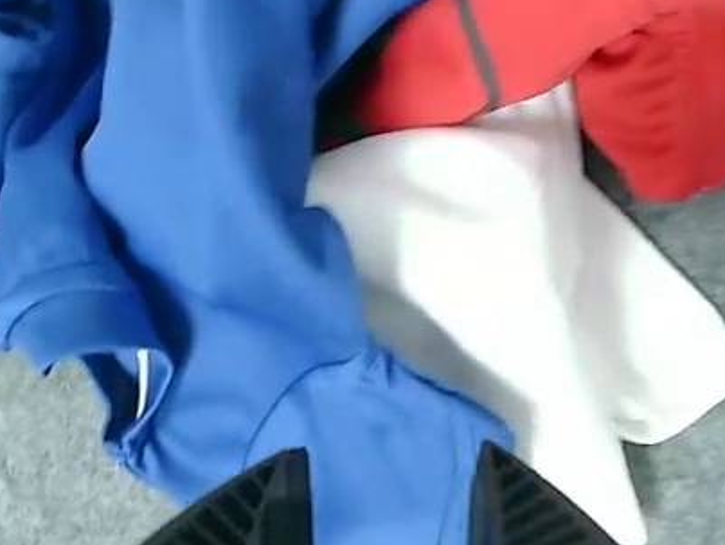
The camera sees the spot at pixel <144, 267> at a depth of 23.8 centimeters.
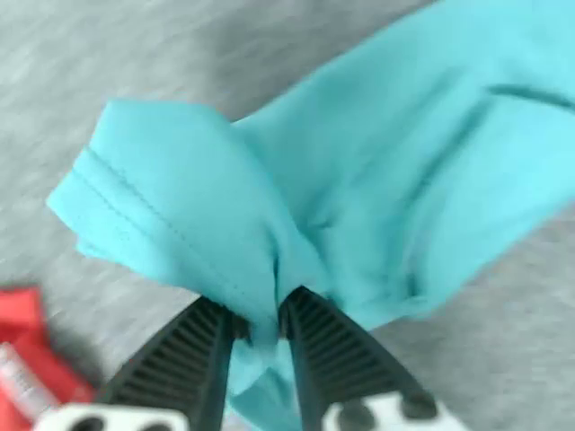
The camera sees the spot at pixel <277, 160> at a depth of 20.4 centimeters.
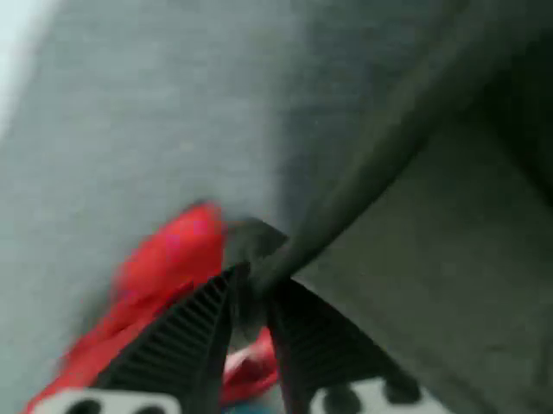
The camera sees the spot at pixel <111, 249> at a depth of 31.1 centimeters.
